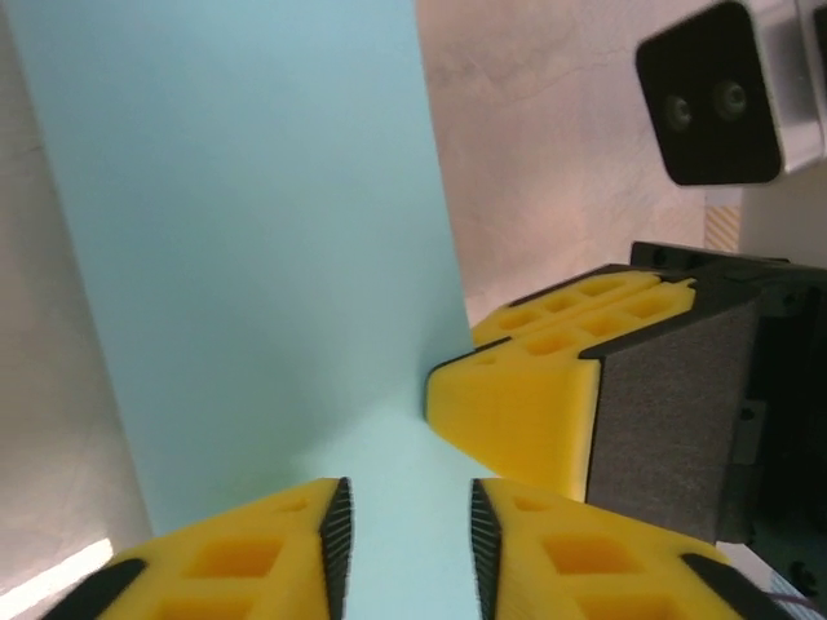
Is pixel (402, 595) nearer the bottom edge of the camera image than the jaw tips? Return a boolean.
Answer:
True.
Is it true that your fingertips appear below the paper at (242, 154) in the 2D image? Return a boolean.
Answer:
True.
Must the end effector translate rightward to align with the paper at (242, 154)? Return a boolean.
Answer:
false
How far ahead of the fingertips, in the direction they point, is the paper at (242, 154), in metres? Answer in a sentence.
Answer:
Along the tool axis, the paper at (242, 154) sits beyond the tool tip by 0.040 metres.
